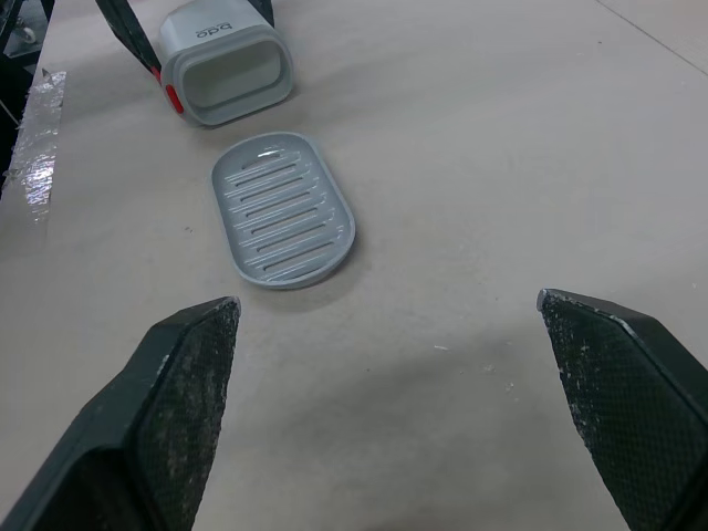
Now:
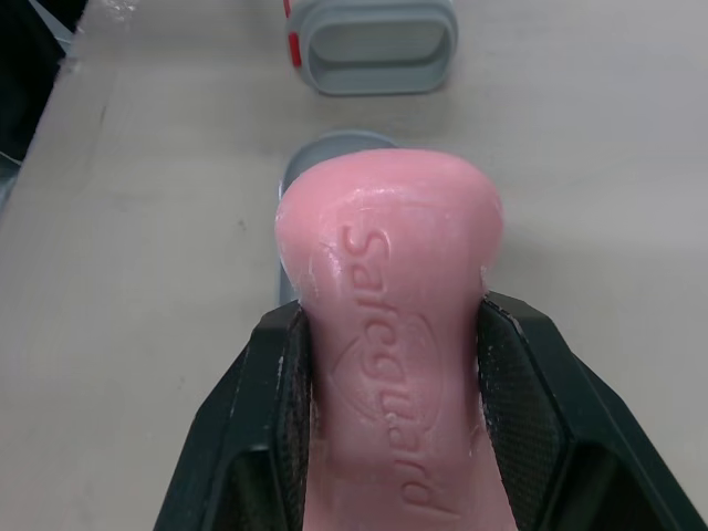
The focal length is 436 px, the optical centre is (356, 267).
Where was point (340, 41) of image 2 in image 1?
[205, 81]
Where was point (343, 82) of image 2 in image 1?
[220, 114]
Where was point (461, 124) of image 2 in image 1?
[319, 111]
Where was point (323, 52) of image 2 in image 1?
[196, 93]
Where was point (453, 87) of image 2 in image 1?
[305, 94]
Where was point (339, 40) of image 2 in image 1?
[204, 80]
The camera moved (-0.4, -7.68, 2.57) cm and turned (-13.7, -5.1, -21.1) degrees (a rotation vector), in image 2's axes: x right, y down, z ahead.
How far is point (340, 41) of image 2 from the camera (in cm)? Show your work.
In image 1: (205, 81)
Lens distortion: small
With the camera's turn undone = (205, 81) rotated by (13.7, 5.1, 21.1) degrees = (334, -95)
Shift in y = -95 − 41 = -136 px
Pixels from centre = -95 − 267 = -362 px
Depth = (focal length × move down − pixels from centre × move ahead) / shift = (436 × (-7.68) − (-362) × 2.57) / (-136) = (-3348.48 − (-930.34)) / (-136) = -2418.14 / (-136) = 17.8 cm
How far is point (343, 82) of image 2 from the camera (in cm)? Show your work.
In image 1: (220, 114)
Lens distortion: small
With the camera's turn undone = (220, 114) rotated by (13.7, 5.1, 21.1) degrees = (337, -48)
Shift in y = -48 − 82 = -130 px
Pixels from centre = -48 − 267 = -315 px
Depth = (focal length × move down − pixels from centre × move ahead) / shift = (436 × (-7.68) − (-315) × 2.57) / (-130) = (-3348.48 − (-809.55)) / (-130) = -2538.93 / (-130) = 19.5 cm
